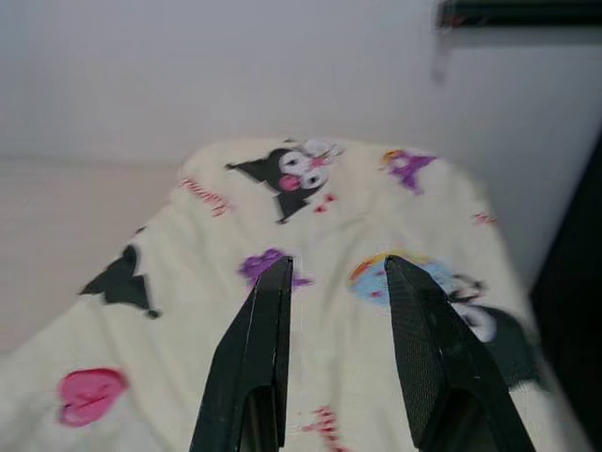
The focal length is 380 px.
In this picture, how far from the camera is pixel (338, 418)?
Approximately 15.8 in.

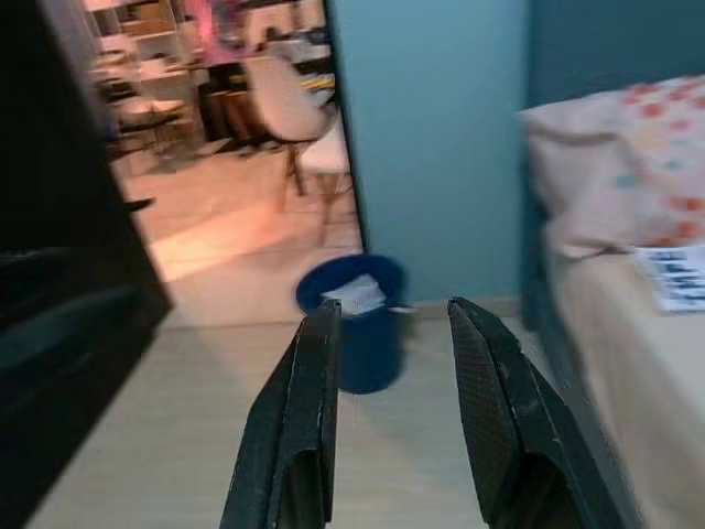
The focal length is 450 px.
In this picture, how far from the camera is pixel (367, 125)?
Approximately 42.9 in.

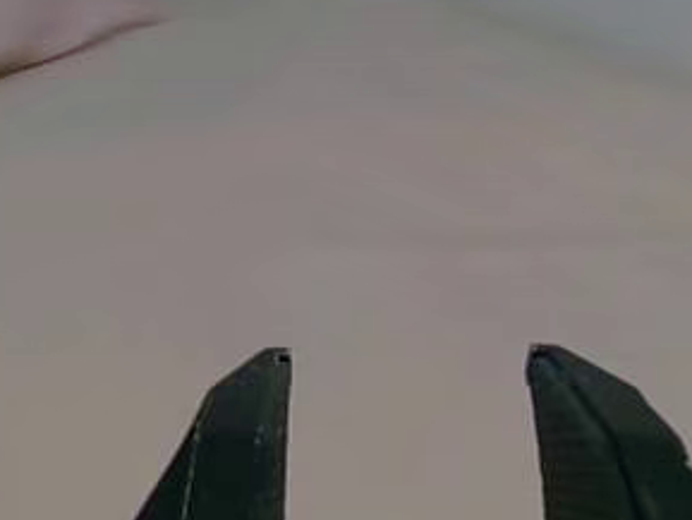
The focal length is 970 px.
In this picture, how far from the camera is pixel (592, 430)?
Approximately 3.5 in.

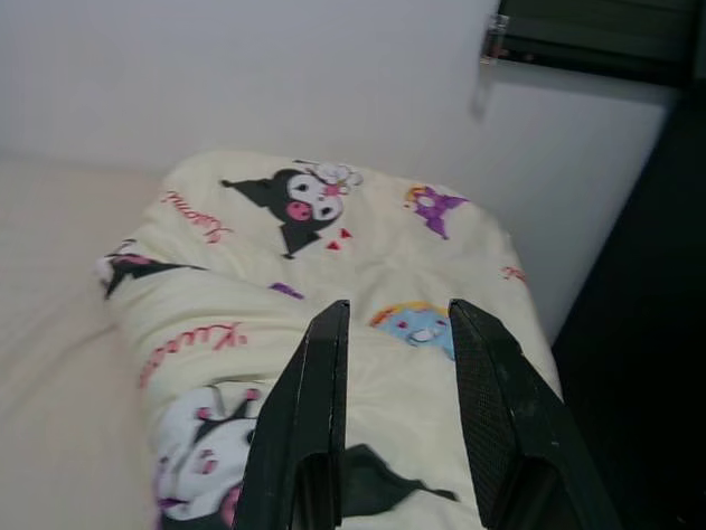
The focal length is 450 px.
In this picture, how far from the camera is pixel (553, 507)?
Approximately 2.6 in.

